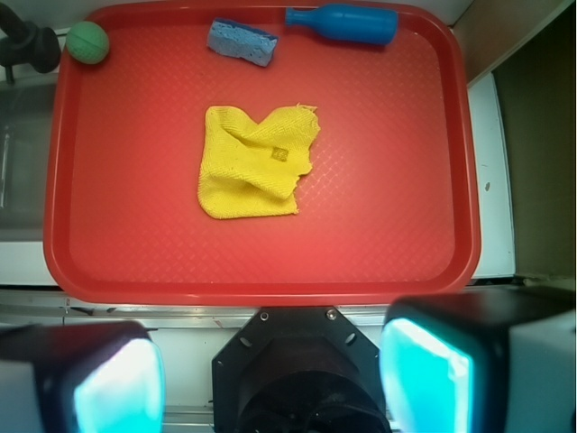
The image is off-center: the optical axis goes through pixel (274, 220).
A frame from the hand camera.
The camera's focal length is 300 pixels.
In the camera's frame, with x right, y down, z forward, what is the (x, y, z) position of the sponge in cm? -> -3.1, -17.9, 28.9
